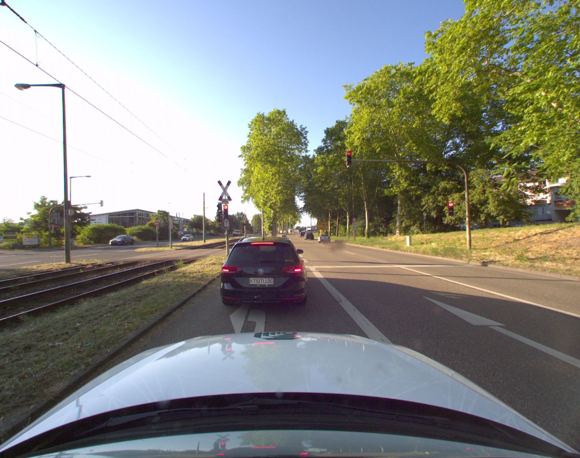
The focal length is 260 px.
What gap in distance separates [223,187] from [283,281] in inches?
463

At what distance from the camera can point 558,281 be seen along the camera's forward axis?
8.39m

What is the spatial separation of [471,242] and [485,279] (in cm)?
843

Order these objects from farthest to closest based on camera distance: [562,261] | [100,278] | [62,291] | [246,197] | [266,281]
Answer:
[246,197]
[562,261]
[100,278]
[62,291]
[266,281]

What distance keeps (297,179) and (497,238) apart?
23290 millimetres

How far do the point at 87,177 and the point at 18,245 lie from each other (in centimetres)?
1184

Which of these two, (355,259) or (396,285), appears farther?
(355,259)

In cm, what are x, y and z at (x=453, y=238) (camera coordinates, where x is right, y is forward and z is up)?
(1169, 2001, -70)

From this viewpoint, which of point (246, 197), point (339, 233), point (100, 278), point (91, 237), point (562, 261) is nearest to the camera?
point (100, 278)

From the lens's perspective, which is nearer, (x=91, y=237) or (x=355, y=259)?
(x=355, y=259)

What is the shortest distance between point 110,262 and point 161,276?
844 cm

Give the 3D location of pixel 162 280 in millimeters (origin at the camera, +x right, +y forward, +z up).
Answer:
(-3813, 7621, -1522)

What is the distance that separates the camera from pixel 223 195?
1540 centimetres

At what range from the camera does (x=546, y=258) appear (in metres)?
11.4

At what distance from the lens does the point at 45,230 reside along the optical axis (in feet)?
105

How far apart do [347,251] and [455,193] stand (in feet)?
48.5

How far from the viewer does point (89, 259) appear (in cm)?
1729

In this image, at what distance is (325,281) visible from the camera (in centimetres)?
832

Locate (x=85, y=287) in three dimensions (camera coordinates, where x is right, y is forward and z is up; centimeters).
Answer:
(-658, 803, -183)

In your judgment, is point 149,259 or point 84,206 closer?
point 149,259

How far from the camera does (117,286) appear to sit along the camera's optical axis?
25.4 ft

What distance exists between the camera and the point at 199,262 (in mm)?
12339

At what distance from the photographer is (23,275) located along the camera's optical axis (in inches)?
401
